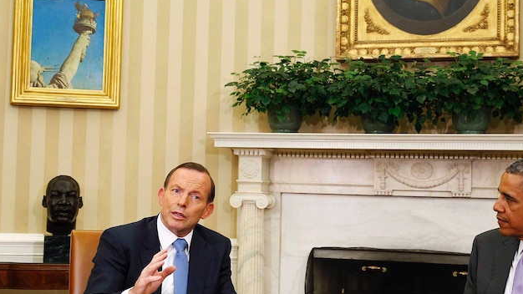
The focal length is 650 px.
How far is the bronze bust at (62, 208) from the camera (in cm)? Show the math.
Edges: (62, 174), (62, 235)
Physical size ≈ 40.1 cm
Size in pixels = 235 - 174 = 61 px
Depth = focal length × physical size / size in pixels = 650 × 40.1 / 61 = 427.3 cm
